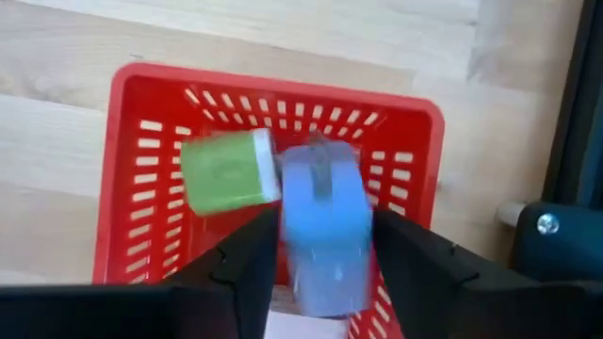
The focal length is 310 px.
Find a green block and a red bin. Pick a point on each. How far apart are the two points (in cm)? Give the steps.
Green block: pixel (226, 171), depth ≈ 12.3 cm
Red bin: pixel (141, 141), depth ≈ 11.5 cm
Offset in the image plane ≈ 3.2 cm
Depth offset = 12.3 - 11.5 = 0.8 cm
Distance = sqrt(offset in the image plane^2 + depth offset^2) = sqrt(3.2^2 + 0.8^2) = 3.3 cm
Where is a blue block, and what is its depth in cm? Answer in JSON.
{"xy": [324, 207], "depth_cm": 10.3}
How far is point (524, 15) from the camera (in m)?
0.156
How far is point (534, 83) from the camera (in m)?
0.158
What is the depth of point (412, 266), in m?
0.076
